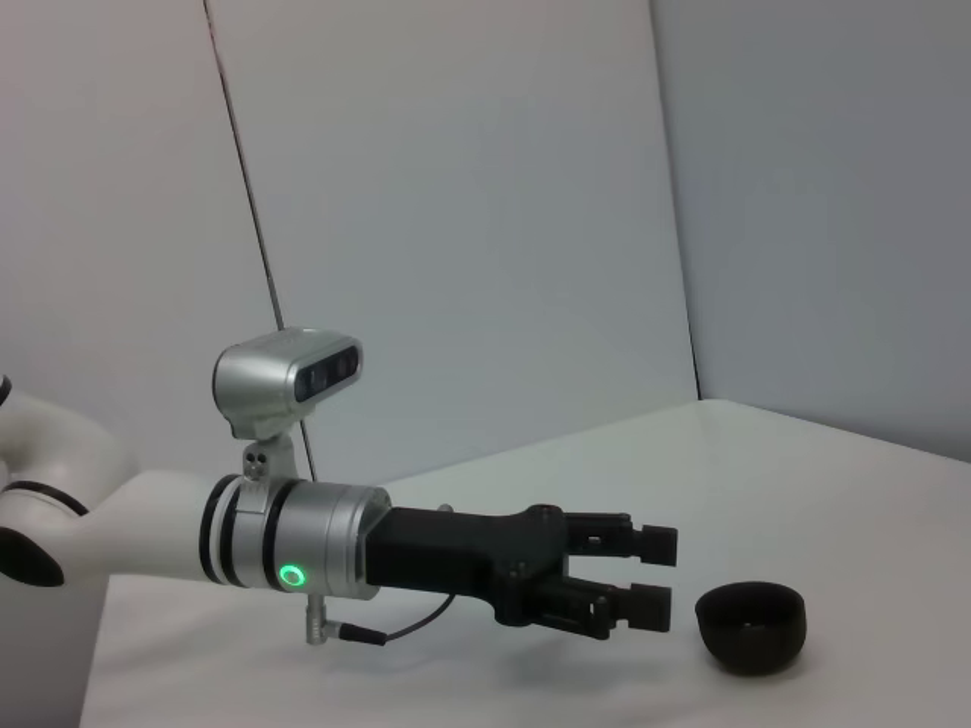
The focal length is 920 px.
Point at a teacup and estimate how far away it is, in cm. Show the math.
Location: (750, 627)
Edges: (700, 628), (806, 628)
Apparent size = 806 - 700 = 106 px
True size ≈ 4.8 cm
Distance from the camera = focal length * true size / apparent size = 920 * 4.8 / 106 = 41.7 cm
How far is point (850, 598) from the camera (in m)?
0.49
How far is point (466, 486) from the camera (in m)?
0.80
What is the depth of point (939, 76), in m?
0.61
